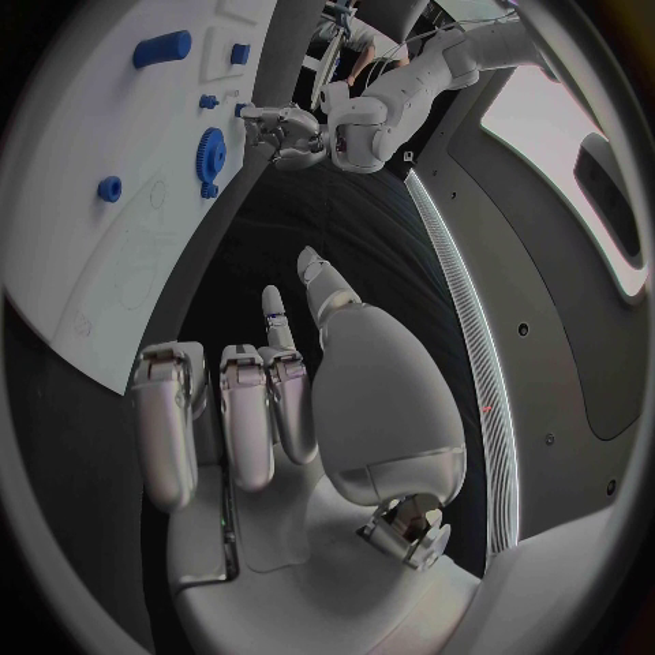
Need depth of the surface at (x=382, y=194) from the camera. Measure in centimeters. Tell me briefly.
The surface at (x=382, y=194) is at a depth of 166.8 centimeters.
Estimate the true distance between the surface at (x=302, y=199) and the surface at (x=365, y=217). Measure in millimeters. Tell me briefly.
The surface at (x=302, y=199) and the surface at (x=365, y=217) are 507 millimeters apart.
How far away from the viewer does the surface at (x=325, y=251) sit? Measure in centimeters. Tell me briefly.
The range from the camera to the surface at (x=325, y=251) is 84.0 centimeters.
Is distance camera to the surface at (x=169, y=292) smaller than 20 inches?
yes
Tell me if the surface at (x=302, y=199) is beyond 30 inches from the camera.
yes
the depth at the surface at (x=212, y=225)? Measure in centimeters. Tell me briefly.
From the viewpoint of this photo, the surface at (x=212, y=225) is 29.1 centimeters away.
